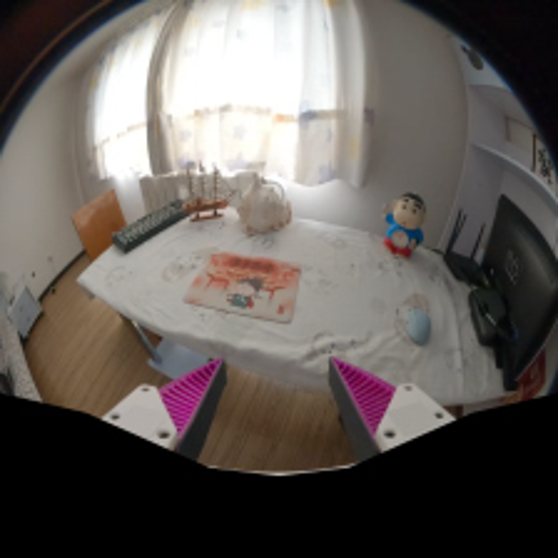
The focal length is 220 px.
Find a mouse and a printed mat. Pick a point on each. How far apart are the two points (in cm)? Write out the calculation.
Mouse: pixel (414, 320), depth: about 44.5 cm
Printed mat: pixel (245, 290), depth: about 52.4 cm
Difference in the image plane: about 41.4 cm
Depth difference = 52.4 - 44.5 = 7.9 cm
Straight-line distance = sqrt(difference in the image plane^2 + depth difference^2) = sqrt(41.4^2 + 7.9^2) = 42.1 cm
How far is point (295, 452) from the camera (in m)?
0.785
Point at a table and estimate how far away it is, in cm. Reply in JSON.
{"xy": [150, 305], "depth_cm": 46.5}
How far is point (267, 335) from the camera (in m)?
0.435
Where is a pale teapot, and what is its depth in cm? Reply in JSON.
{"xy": [262, 208], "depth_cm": 67.1}
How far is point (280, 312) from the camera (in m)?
0.480
